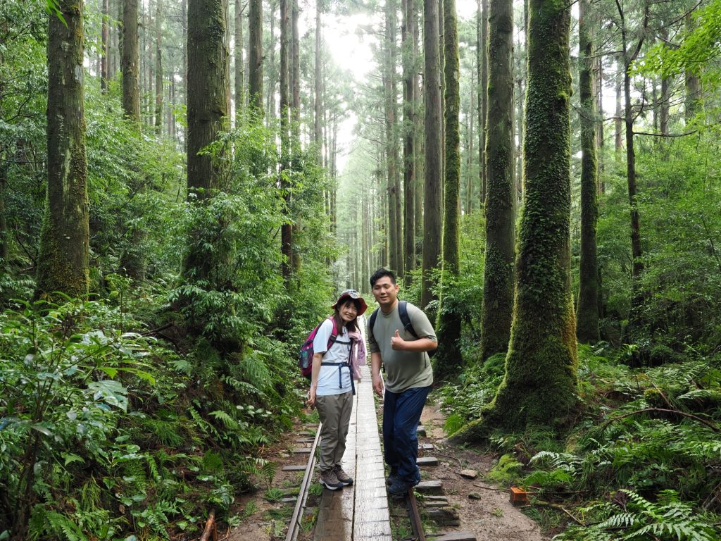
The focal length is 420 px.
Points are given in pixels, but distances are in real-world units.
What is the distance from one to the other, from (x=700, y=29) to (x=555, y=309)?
480 cm

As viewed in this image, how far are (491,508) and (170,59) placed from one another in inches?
1705

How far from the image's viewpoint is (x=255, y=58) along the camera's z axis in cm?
1501

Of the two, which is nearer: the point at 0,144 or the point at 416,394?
the point at 416,394

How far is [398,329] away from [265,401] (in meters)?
3.86

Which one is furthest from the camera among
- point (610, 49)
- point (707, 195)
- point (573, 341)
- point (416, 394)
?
point (610, 49)

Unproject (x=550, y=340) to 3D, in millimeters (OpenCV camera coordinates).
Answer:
(2876, 1058, 6320)

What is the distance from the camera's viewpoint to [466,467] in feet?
19.0

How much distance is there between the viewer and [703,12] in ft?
20.3

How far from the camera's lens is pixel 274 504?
483 centimetres

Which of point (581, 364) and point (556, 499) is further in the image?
point (581, 364)

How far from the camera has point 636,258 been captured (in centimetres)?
1122

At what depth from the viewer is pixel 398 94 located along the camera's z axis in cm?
3072

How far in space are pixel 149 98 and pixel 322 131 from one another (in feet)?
67.0

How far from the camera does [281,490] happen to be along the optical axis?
5.09 metres

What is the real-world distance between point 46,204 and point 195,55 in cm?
368

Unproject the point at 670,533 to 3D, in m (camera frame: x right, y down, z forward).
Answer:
(2.36, 2.00, 3.18)

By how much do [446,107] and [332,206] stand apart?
22934 millimetres

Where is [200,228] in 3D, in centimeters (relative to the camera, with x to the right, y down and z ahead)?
(-257, -67, 671)

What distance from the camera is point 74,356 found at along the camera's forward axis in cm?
342

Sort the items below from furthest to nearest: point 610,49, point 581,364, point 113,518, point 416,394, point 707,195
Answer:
point 610,49
point 707,195
point 581,364
point 416,394
point 113,518

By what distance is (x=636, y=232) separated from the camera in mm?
12211

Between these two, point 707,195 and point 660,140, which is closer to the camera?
point 707,195
